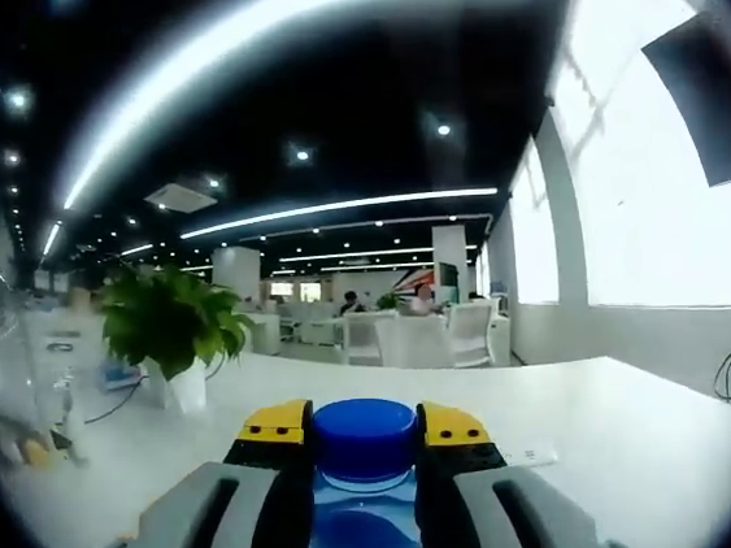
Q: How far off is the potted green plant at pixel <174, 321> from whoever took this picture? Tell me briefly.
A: About 0.41 m.
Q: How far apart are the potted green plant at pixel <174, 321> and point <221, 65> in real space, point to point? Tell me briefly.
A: About 2.31 m.
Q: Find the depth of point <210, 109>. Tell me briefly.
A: Close to 2.02 m.
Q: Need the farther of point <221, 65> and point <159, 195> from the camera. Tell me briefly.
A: Point <159, 195> sits farther back.
